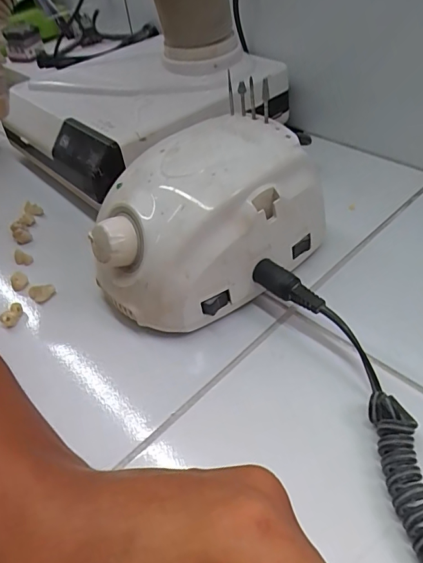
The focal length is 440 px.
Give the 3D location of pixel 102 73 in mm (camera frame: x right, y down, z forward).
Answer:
(-106, -202, 425)

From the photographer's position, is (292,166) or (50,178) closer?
(292,166)

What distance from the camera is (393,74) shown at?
1.580 feet

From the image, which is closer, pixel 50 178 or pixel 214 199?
pixel 214 199

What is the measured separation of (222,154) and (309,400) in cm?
14.8

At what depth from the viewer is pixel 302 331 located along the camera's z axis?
0.27m

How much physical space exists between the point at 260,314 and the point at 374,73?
34.6 centimetres

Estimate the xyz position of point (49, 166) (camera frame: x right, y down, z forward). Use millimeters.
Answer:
(-144, -102, 389)

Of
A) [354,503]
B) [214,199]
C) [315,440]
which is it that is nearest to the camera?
[354,503]

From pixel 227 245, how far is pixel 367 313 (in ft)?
0.32

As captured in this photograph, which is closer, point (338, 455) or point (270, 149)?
point (338, 455)

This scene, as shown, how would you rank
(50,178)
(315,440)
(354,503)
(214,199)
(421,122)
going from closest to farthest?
(354,503)
(315,440)
(214,199)
(50,178)
(421,122)

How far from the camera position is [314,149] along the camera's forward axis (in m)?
0.38

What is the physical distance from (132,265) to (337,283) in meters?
0.13

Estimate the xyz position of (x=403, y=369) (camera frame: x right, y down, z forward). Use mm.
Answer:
(105, 48, 240)

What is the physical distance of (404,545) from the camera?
0.591ft

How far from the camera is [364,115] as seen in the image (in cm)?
49.2

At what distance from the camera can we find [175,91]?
0.37 meters

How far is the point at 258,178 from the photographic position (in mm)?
248

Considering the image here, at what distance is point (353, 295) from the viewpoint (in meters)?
0.28

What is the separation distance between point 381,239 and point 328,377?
0.13 meters

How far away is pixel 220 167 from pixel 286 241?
61 mm

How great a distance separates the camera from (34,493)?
150 mm
